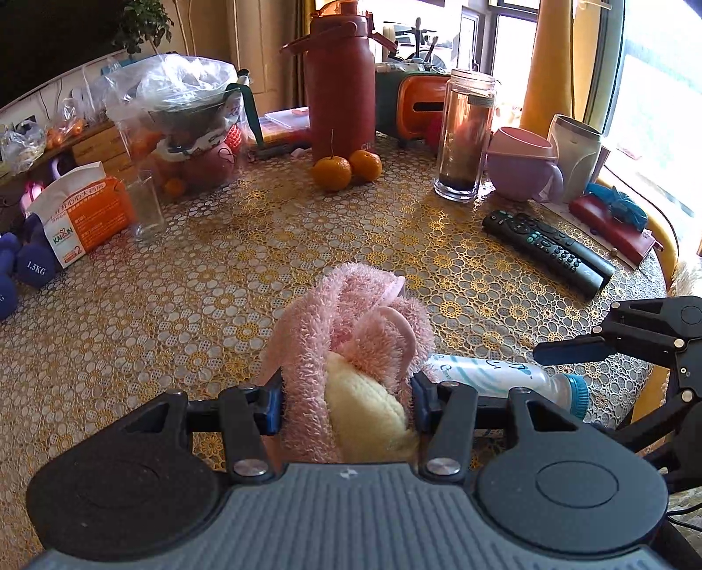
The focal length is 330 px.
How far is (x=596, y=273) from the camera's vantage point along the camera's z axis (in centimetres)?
29.1

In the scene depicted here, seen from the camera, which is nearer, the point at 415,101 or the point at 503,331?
the point at 503,331

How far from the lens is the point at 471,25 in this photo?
1.79 metres

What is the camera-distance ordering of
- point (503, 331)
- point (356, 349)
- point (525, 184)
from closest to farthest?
point (356, 349)
point (503, 331)
point (525, 184)

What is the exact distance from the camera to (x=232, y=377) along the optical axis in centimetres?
22.9

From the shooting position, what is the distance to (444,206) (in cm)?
40.5

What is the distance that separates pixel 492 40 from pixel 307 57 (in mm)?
2673

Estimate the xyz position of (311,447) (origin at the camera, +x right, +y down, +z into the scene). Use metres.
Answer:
(-0.011, 0.048, 0.094)

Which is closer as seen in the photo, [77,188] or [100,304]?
[100,304]

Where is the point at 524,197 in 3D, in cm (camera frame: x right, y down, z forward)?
(25.5, -13.7, 41.0)

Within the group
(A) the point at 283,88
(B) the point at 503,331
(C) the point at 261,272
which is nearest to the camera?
(B) the point at 503,331

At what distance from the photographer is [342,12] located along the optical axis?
32.5 cm

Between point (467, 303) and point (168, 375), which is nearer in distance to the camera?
point (168, 375)

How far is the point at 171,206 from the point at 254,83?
133.6cm

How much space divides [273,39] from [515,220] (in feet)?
5.02

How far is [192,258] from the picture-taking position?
1.075 ft

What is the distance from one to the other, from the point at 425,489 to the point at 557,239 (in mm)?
379

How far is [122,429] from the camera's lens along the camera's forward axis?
62 mm

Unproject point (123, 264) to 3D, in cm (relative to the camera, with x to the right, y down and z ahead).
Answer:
(-26.5, -3.3, 32.2)

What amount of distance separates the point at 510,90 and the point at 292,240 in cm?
281.8

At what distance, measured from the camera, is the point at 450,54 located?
1.80 metres

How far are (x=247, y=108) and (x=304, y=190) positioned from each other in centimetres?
14.1

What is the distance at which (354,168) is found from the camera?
0.43 meters
